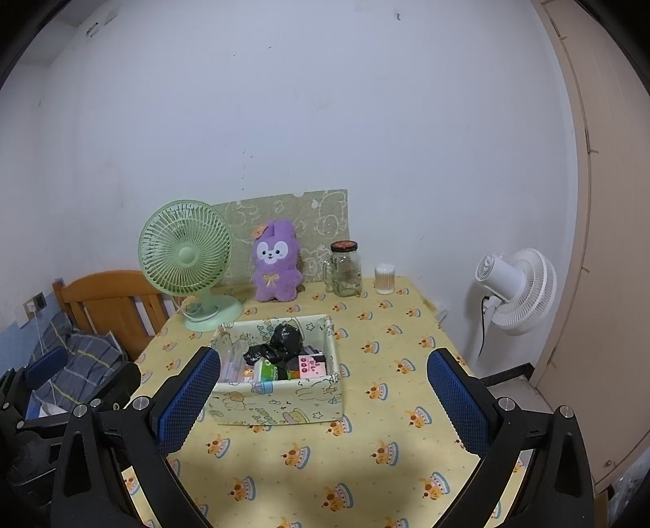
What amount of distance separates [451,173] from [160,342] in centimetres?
95.5

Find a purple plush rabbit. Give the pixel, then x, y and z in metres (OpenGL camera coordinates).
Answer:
[276,262], at (-0.123, 0.041, -0.656)

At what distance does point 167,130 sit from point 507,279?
1.142 meters

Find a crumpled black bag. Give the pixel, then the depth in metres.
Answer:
(280, 341), 0.384 metres

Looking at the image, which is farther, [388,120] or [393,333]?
[388,120]

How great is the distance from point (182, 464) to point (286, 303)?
0.483 m

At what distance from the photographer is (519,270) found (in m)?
0.598

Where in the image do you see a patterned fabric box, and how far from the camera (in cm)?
(280, 402), 29.0 cm

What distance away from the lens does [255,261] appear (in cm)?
67.9

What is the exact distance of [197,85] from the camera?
0.529 metres

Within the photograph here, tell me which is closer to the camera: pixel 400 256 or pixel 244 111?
pixel 244 111

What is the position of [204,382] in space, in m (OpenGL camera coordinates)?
(-0.049, -0.043, -0.088)

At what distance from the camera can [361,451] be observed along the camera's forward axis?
267mm

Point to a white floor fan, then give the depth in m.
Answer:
[516, 288], 0.587 m

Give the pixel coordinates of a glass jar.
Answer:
[345,268]

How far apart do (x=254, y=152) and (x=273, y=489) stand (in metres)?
0.756

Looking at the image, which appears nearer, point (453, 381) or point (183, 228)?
point (453, 381)

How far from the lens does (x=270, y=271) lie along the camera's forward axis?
0.658 metres

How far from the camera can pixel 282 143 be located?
2.057ft

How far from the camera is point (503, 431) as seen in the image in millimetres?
49

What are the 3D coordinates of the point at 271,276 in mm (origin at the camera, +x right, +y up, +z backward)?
(-138, 4, -659)

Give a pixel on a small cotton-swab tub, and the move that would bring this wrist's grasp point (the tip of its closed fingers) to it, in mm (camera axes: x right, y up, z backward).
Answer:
(384,278), offset (163, 36, -528)

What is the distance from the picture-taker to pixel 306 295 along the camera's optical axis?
2.309ft
